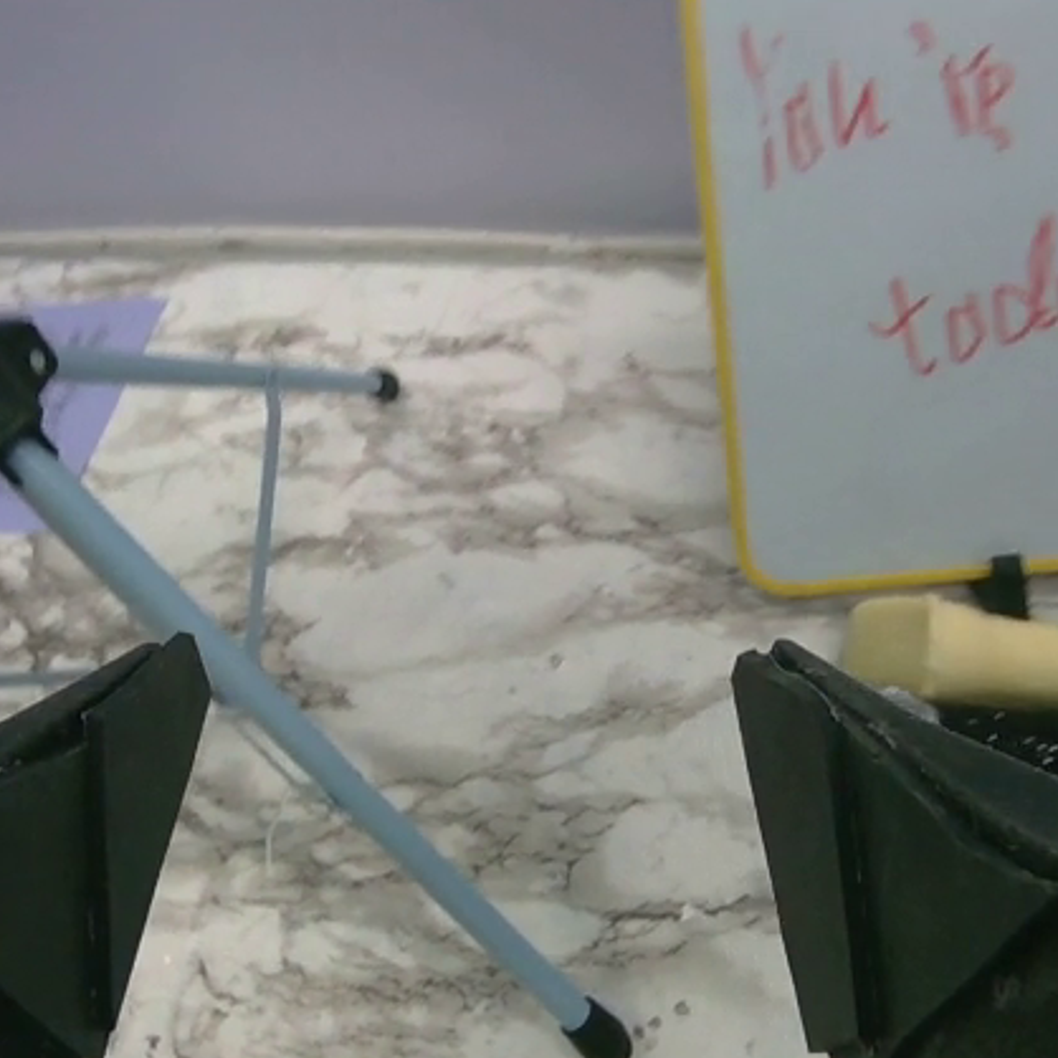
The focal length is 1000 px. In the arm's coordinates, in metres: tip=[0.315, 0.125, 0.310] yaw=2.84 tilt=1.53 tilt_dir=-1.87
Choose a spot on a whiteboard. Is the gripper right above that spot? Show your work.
Whiteboard: pixel (1006, 150)
Spot straight below the gripper: (648, 1050)
Gap right in the picture ~ 0.185 m
Gap up in the picture ~ 0.285 m
Picture right, in the arm's axes = (cos(yaw), sin(yaw)) = (cos(2.84), sin(2.84)) = (-0.955, 0.297)
Picture up, in the arm's axes = (-sin(yaw), cos(yaw)) = (-0.297, -0.955)
Move = gap right * picture right + gap up * picture up = 0.185 * (-0.955, 0.297) + 0.285 * (-0.297, -0.955) = (-0.261, -0.217) m
New position = tip + move = (0.315, 0.125) + (-0.261, -0.217) = (0.054, -0.092) m
Length of the move = sqrt((-0.261)**2 + (-0.217)**2) = 0.339 m
Lined up (within 0.02 m)? 0.339 >= 0.02, so no
